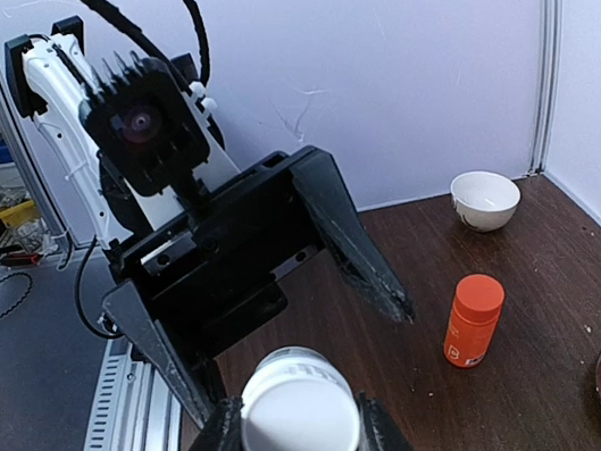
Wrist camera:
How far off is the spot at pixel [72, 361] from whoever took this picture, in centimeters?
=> 47.9 cm.
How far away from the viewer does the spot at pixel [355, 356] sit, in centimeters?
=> 44.9 cm.
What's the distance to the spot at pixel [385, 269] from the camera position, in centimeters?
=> 12.9 cm.
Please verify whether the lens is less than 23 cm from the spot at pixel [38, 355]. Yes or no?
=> No.
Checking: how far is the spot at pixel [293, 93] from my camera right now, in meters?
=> 0.613 m.
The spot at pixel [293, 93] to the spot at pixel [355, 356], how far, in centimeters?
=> 41.8 cm.
